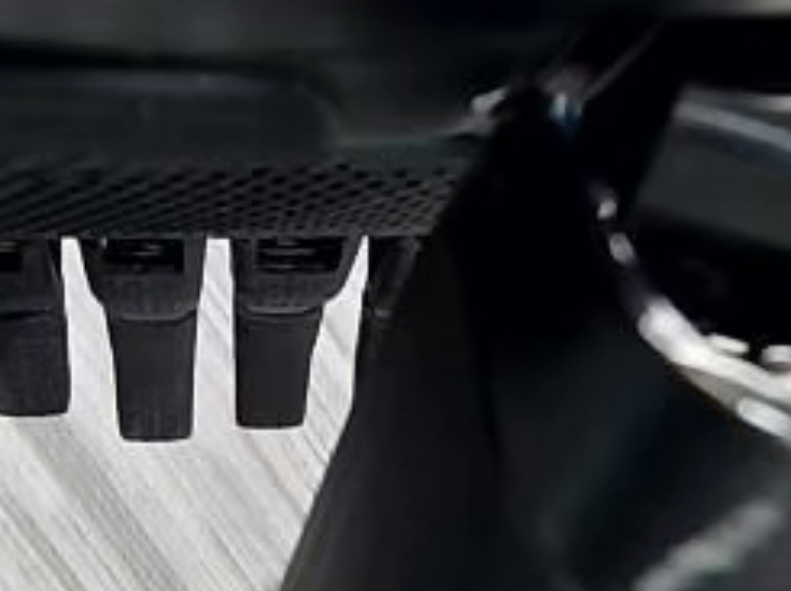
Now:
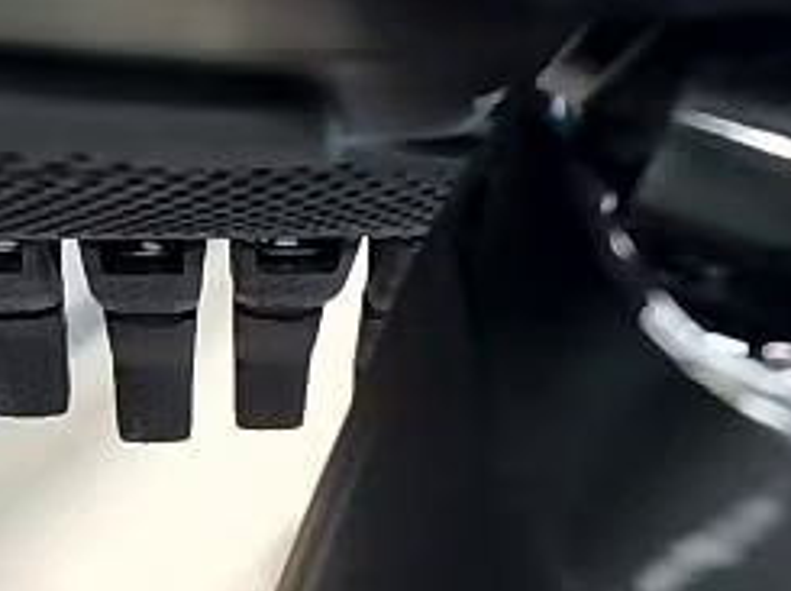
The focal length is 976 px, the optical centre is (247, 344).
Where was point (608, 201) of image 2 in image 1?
on the gripper
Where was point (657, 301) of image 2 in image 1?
on the gripper
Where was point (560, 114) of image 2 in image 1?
on the gripper
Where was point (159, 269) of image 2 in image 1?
on the gripper
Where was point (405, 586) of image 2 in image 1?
on the gripper
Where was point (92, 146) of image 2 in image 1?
on the gripper
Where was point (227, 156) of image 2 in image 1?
on the gripper
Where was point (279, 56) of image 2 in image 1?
on the gripper
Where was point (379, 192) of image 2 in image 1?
on the gripper
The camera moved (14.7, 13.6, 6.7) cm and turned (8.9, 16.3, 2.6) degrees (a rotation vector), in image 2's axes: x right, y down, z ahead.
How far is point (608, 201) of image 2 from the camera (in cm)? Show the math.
In image 1: it moves with the camera, so can't triangulate
Depth ~ 5.7 cm
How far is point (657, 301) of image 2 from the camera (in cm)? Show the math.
In image 1: it moves with the camera, so can't triangulate
Depth ~ 5.2 cm
